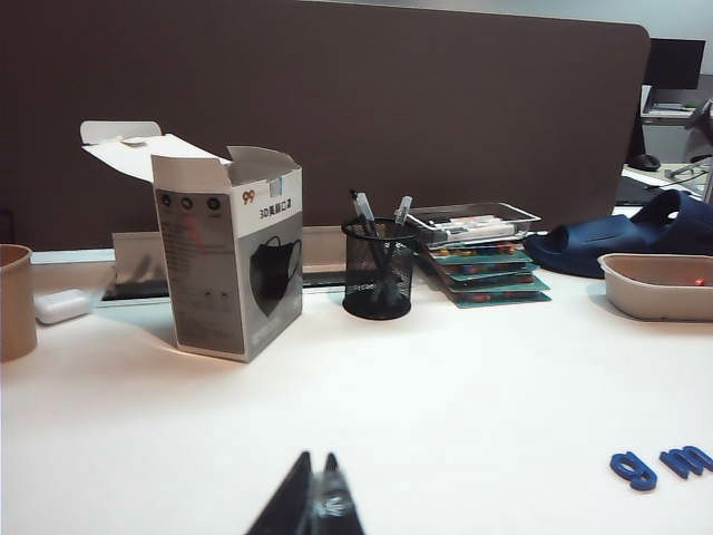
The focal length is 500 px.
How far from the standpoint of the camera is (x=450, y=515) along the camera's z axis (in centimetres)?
32.2

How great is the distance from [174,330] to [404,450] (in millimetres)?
294

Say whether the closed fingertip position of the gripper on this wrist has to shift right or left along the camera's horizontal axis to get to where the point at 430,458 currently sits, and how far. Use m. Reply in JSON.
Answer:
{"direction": "right", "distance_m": 0.056}

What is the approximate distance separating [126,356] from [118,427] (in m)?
0.113

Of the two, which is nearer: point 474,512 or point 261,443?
point 474,512

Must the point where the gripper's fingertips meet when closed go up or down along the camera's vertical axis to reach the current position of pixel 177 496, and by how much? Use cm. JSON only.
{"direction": "down", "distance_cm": 11.0}

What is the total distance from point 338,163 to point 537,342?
0.376 meters

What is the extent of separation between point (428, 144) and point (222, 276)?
41.9 cm

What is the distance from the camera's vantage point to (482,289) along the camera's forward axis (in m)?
0.635

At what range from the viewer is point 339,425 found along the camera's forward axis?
0.401 metres

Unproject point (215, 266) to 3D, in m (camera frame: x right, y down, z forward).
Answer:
(-0.136, -0.002, 0.457)

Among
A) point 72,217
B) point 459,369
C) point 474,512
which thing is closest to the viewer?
point 474,512

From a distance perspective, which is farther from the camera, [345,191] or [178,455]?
[345,191]

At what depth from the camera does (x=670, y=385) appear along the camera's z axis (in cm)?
47.1

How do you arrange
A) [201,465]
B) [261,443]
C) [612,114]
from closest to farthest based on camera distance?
[201,465], [261,443], [612,114]

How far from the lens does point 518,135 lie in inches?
30.90

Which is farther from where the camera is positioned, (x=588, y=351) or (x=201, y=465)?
(x=588, y=351)

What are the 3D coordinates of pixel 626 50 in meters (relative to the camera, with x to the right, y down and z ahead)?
(0.397, -0.332, 0.773)

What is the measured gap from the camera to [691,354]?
1.721 ft

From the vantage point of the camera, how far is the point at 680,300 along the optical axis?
585 mm

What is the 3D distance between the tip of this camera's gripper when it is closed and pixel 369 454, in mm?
294

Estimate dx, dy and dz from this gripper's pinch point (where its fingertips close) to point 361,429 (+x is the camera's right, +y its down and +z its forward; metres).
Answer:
(0.006, 0.088, 0.303)

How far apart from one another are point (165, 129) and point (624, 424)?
61.8 cm

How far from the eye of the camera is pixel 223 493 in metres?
0.335

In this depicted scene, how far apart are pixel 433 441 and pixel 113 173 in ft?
1.784

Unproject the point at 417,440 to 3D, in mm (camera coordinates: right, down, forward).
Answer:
(39, 132, 388)

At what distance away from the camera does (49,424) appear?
395mm
